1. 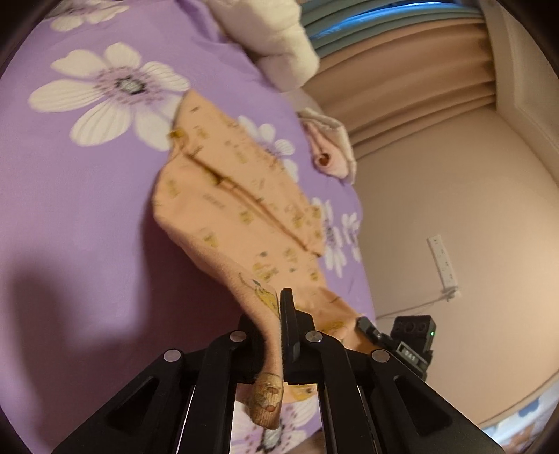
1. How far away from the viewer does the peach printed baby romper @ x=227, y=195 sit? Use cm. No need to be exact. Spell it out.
Twenty-seven centimetres
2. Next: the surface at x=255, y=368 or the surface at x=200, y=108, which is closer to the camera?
The surface at x=255, y=368
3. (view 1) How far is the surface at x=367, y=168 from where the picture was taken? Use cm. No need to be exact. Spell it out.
One hundred fifty-three centimetres
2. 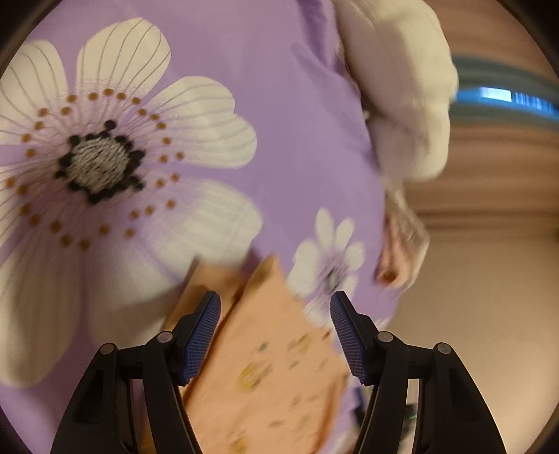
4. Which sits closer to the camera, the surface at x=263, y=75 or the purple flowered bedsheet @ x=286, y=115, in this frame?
The surface at x=263, y=75
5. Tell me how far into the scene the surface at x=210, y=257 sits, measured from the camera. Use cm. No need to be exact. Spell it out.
Fourteen centimetres
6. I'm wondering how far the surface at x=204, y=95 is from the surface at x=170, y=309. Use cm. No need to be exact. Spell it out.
Sixteen centimetres
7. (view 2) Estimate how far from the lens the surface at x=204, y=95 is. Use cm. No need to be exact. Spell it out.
Thirteen centimetres
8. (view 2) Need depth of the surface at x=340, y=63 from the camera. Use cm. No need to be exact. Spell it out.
Twenty-four centimetres
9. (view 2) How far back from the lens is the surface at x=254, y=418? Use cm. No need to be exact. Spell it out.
Fifteen centimetres
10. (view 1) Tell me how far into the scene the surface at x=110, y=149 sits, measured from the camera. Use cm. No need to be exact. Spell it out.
Fourteen centimetres
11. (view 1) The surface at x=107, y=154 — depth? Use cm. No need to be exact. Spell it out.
Fourteen centimetres
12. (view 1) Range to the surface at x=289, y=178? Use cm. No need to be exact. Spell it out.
Forty-nine centimetres
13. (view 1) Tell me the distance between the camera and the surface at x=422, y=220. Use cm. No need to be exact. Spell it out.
One hundred fourteen centimetres
